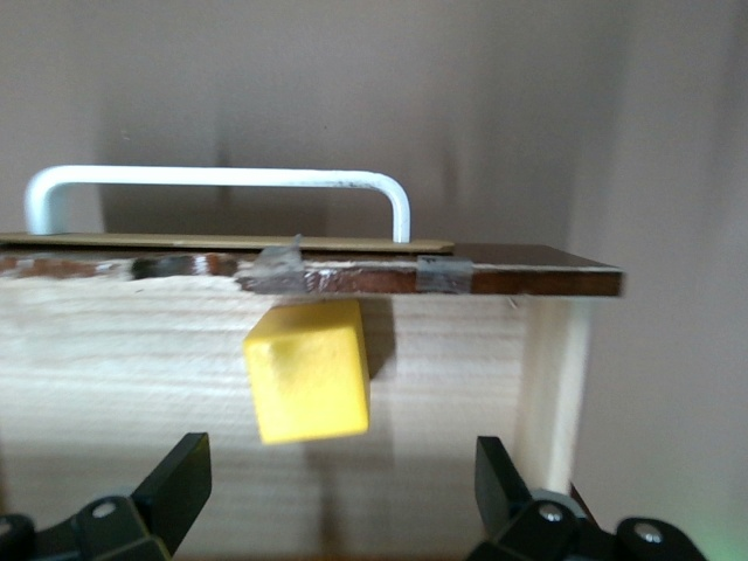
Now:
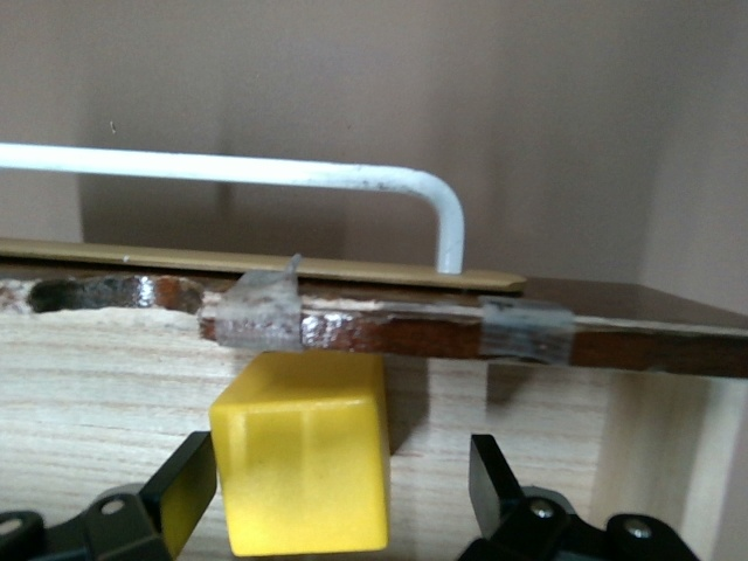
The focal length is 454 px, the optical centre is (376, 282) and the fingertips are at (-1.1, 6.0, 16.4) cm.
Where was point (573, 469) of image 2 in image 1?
[503, 382]
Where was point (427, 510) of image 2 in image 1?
[399, 418]
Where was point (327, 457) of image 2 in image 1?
[324, 370]
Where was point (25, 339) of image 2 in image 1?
[90, 309]
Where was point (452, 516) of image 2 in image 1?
[418, 421]
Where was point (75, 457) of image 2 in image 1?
[131, 397]
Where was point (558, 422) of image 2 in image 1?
[490, 348]
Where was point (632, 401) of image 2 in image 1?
[537, 327]
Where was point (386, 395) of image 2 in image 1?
[363, 332]
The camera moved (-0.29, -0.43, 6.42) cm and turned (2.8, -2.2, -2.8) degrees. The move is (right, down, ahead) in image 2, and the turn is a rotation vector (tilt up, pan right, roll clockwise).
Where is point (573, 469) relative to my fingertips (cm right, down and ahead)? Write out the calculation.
Match in image 1: (503, 382)
Lens distortion: small
With the camera's turn undone = (503, 382) rotated by (-2.8, 2.2, 2.8) degrees = (518, 414)
Shift in x = 518 - 573 = -55 px
Pixels from centre = 518 - 376 = 142 px
Depth = (focal length · move right - pixels from centre · move ahead) / shift = (454 · (-0.29) - 142 · 6.42) / (-55) = (-131.66 - 911.64) / (-55) = -1043.3 / (-55) = 19.0 cm
Right of the camera ≈ 8.3 cm
Down from the camera ≈ 7.9 cm
Offset = (right, down, depth) - fingertips = (8.3, 7.9, 19.0) - (-1.1, 6.0, 16.4) = (9.4, 1.9, 2.6) cm
Is that point where the fingertips would close? no
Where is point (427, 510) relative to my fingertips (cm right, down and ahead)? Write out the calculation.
Match in image 1: (399, 418)
Lens distortion: small
With the camera's turn undone = (399, 418) rotated by (-2.8, 2.2, 2.8) degrees = (410, 444)
Shift in y = 444 - 510 = -66 px
Pixels from centre = 444 - 282 = 162 px
Depth = (focal length · move down - pixels from centre · move ahead) / shift = (454 · (-0.43) - 162 · 6.42) / (-66) = (-195.22 - 1040.04) / (-66) = -1235.26 / (-66) = 18.7 cm
Right of the camera = (x - centre x) · depth / focal length = (427 - 376) · 18.7 / 454 = 2.1 cm
Down from the camera = (y - centre y) · depth / focal length = (510 - 282) · 18.7 / 454 = 9.4 cm
Offset = (right, down, depth) - fingertips = (2.1, 9.4, 18.7) - (-1.1, 6.0, 16.4) = (3.2, 3.4, 2.3) cm
Is that point where the fingertips would close? no
